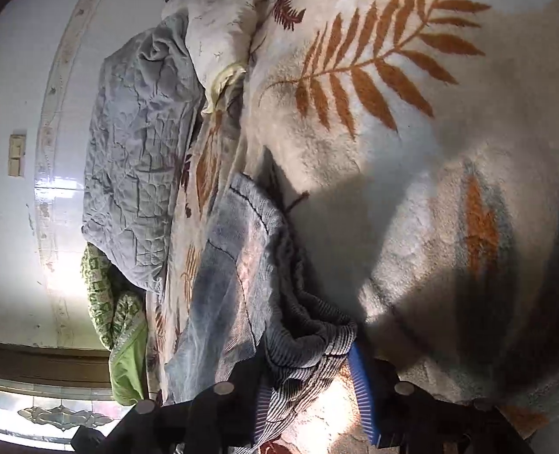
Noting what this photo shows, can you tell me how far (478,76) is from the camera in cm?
7.2

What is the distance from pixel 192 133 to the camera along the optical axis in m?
0.496

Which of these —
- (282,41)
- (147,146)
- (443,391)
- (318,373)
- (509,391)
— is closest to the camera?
(509,391)

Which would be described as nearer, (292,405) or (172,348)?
(292,405)

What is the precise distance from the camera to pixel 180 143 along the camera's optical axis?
1.594 feet

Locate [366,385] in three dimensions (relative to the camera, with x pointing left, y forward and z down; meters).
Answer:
(-0.028, 0.073, 0.052)

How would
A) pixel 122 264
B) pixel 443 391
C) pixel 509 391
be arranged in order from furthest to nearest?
pixel 122 264 → pixel 443 391 → pixel 509 391

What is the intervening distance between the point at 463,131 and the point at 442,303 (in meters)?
0.067

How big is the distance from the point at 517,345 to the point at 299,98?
18.7 cm

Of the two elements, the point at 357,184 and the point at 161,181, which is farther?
the point at 161,181

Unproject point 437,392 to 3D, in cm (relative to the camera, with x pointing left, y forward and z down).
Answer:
(-5.8, 7.2, 6.1)

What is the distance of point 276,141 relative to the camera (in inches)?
7.48

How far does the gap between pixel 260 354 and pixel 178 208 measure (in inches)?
18.82

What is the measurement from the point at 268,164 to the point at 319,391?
167mm

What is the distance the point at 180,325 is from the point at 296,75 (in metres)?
0.425

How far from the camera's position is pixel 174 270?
51.5 cm

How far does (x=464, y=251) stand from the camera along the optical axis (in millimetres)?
77

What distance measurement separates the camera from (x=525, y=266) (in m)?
0.057

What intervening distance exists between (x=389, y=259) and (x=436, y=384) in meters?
0.054

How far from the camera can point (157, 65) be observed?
368 millimetres

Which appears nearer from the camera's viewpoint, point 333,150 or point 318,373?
point 318,373

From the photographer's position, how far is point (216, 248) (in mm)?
224

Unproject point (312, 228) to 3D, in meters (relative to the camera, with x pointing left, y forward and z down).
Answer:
(-0.018, 0.146, 0.001)
